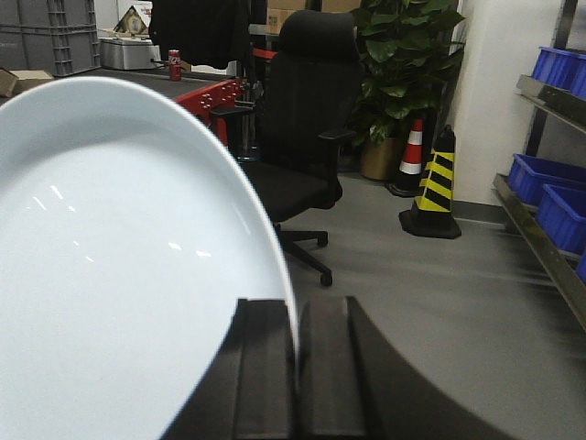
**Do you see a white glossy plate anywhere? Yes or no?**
yes

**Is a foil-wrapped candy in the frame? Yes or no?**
no

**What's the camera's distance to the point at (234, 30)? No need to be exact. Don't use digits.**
seven feet

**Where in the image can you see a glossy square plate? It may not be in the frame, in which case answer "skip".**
skip

